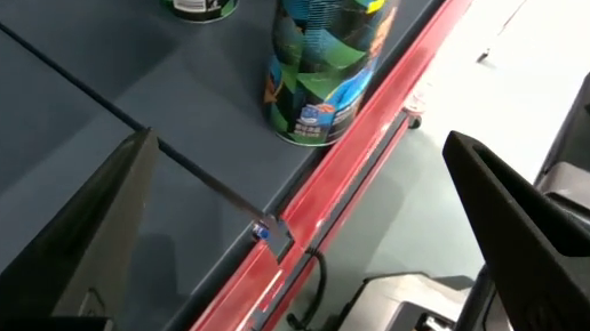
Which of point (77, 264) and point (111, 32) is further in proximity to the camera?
point (111, 32)

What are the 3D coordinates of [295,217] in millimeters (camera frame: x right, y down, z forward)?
(0, 34, 247)

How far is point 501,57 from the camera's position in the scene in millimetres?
1782

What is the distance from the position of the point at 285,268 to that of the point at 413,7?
0.841ft

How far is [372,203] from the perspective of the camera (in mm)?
1282

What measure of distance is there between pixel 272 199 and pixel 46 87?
0.599 feet

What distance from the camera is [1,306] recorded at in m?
0.066

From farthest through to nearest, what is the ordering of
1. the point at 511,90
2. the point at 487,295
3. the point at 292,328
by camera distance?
the point at 511,90
the point at 292,328
the point at 487,295

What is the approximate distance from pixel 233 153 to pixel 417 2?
22.9 cm

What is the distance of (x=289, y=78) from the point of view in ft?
0.686

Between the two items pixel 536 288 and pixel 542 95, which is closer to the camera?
pixel 536 288

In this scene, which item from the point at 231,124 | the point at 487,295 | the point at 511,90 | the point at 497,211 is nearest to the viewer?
the point at 497,211

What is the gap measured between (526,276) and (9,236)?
0.250 metres

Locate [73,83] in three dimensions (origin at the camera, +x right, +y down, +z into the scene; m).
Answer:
(-0.164, -0.060, 0.269)

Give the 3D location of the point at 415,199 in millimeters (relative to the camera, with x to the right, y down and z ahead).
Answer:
(414, 116, 1329)

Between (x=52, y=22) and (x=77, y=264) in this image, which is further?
(x=52, y=22)

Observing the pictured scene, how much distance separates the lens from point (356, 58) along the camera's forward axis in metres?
0.194

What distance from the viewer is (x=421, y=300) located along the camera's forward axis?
0.955 meters

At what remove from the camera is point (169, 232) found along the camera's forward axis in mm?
223

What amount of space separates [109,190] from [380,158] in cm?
124.4

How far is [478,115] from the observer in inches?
62.86

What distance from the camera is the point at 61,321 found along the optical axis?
6.4 cm

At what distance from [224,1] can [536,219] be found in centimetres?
27.4
